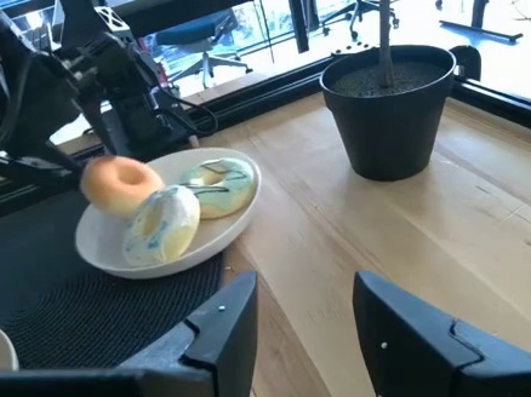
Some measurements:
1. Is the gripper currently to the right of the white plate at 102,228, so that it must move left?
yes
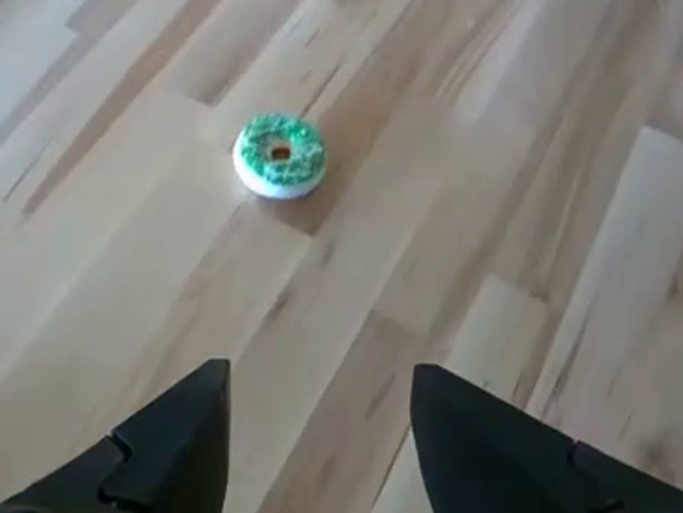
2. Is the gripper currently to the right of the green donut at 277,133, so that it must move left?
yes
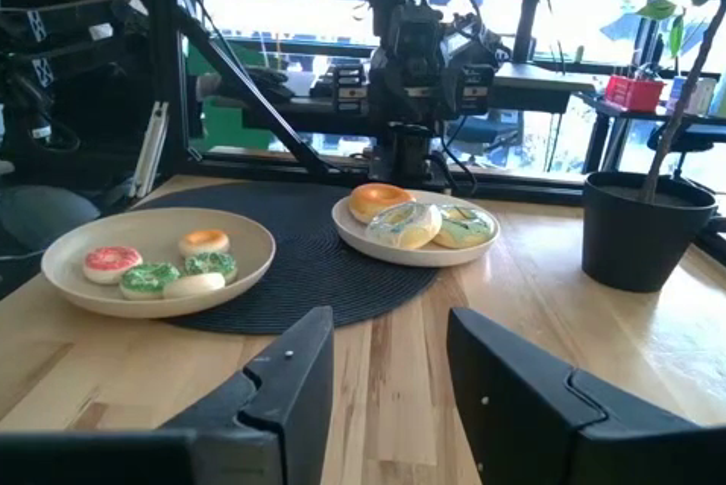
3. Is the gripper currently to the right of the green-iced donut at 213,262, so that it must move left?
yes
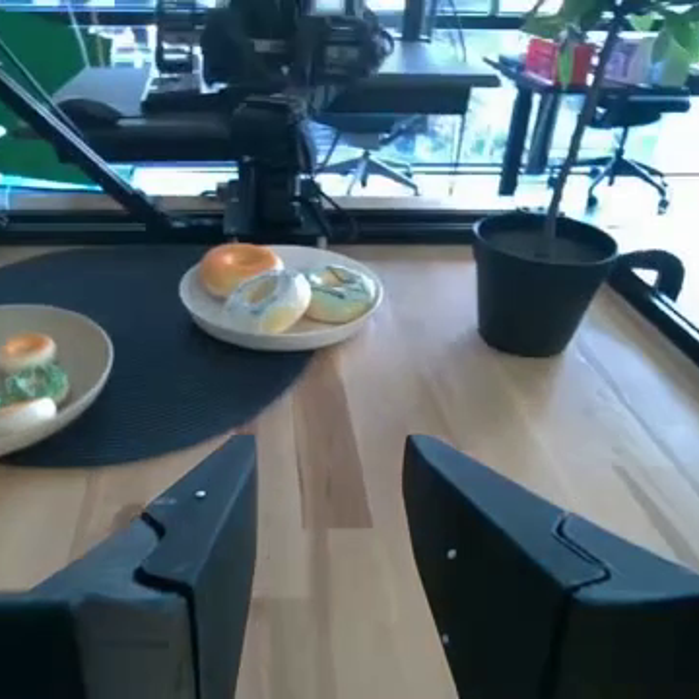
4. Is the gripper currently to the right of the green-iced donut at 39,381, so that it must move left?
yes
